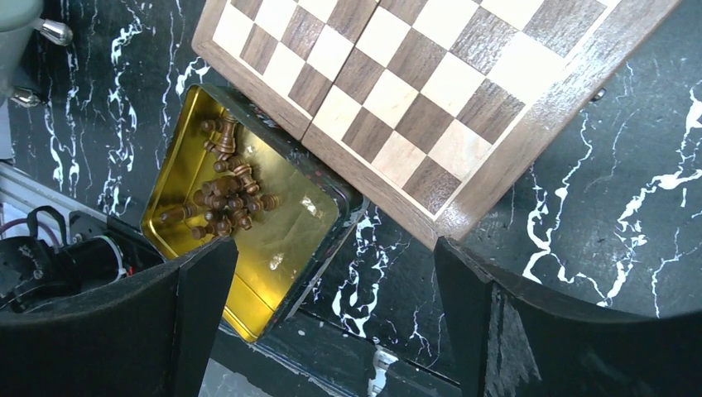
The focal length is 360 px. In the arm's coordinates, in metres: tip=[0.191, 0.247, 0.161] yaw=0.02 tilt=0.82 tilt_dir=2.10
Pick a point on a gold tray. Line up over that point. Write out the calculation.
Gold tray: pixel (288, 246)
Where the gripper would land: (417, 198)
Error right in the picture ≈ -0.130 m
Error up in the picture ≈ -0.057 m
Picture right, in the arm's axes = (cos(yaw), sin(yaw)) = (cos(0.02), sin(0.02)) = (1.000, 0.020)
Picture up, in the arm's axes = (-sin(yaw), cos(yaw)) = (-0.020, 1.000)
Move = error right × picture right + error up × picture up = -0.130 × (1.000, 0.020) + (-0.057) × (-0.020, 1.000) = (-0.129, -0.060) m
Target = tip + move = (0.191, 0.247) + (-0.129, -0.060) = (0.062, 0.187) m
Length of the move = √((-0.129)² + (-0.060)²) = 0.142 m
Lined up already (within 0.02 m)? 0.142 ≥ 0.02, so no
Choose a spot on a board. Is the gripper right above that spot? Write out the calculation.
Board: pixel (411, 84)
Where the gripper would land: (417, 198)
Error right in the picture ≈ -0.006 m
Error up in the picture ≈ 0.079 m
Picture right, in the arm's axes = (cos(yaw), sin(yaw)) = (cos(0.02), sin(0.02)) = (1.000, 0.020)
Picture up, in the arm's axes = (-sin(yaw), cos(yaw)) = (-0.020, 1.000)
Move = error right × picture right + error up × picture up = -0.006 × (1.000, 0.020) + 0.079 × (-0.020, 1.000) = (-0.008, 0.079) m
Target = tip + move = (0.191, 0.247) + (-0.008, 0.079) = (0.183, 0.326) m
Length of the move = √((-0.008)² + 0.079²) = 0.079 m
Lined up (within 0.02 m)? 0.079 ≥ 0.02, so no
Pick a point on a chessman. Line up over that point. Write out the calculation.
Chessman: pixel (228, 198)
Where the gripper would land: (417, 198)
Error right in the picture ≈ -0.179 m
Error up in the picture ≈ -0.012 m
Picture right, in the arm's axes = (cos(yaw), sin(yaw)) = (cos(0.02), sin(0.02)) = (1.000, 0.020)
Picture up, in the arm's axes = (-sin(yaw), cos(yaw)) = (-0.020, 1.000)
Move = error right × picture right + error up × picture up = -0.179 × (1.000, 0.020) + (-0.012) × (-0.020, 1.000) = (-0.179, -0.016) m
Target = tip + move = (0.191, 0.247) + (-0.179, -0.016) = (0.012, 0.231) m
Length of the move = √((-0.179)² + (-0.016)²) = 0.180 m
Lined up already (within 0.02 m)? 0.180 ≥ 0.02, so no
